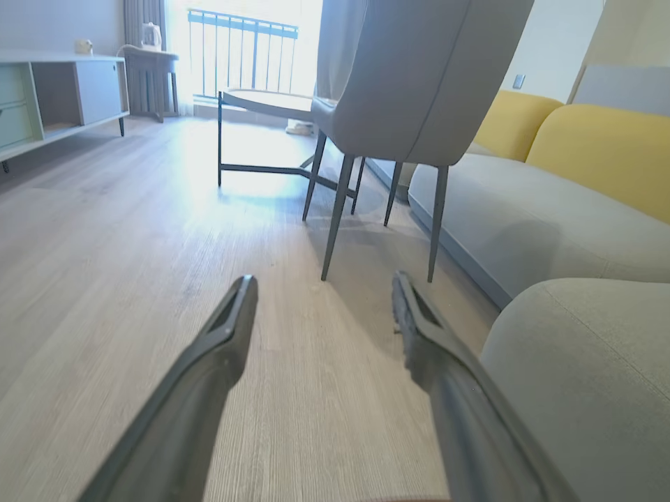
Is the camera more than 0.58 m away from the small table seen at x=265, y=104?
yes
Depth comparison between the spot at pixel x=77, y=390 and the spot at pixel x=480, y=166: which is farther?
the spot at pixel x=480, y=166
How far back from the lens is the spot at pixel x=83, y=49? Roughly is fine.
2.1 m
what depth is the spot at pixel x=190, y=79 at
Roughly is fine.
3.4 m
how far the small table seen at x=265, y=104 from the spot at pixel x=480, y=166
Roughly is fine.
0.9 m
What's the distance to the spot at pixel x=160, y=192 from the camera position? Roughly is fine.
1.6 m
